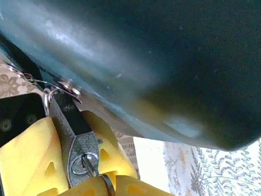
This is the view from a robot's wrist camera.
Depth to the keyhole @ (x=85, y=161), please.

10.7 cm

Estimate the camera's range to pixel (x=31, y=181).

10.8 cm

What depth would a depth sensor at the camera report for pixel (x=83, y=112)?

12.0 cm

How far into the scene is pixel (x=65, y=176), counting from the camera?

11.3 cm

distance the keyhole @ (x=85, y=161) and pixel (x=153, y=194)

3.6 cm

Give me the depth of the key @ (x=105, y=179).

8.8 cm

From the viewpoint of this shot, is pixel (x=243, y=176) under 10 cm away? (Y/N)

N

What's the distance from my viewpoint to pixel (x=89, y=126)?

10.5 cm

